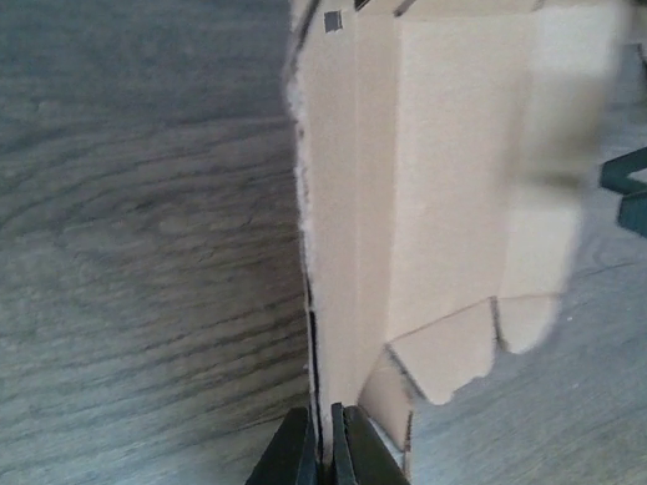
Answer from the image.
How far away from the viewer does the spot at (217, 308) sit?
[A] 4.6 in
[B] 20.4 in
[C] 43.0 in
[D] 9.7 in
D
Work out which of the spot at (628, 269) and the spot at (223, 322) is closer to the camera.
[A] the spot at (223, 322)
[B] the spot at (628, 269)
A
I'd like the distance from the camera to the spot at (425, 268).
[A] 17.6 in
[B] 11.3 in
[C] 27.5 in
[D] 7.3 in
B
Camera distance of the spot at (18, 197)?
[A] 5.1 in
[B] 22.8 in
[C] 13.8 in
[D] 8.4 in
D
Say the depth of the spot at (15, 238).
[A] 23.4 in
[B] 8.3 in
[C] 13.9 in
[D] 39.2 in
B
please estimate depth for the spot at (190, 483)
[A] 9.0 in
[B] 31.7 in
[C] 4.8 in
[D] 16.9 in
A
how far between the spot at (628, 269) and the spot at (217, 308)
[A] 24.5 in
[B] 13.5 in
B
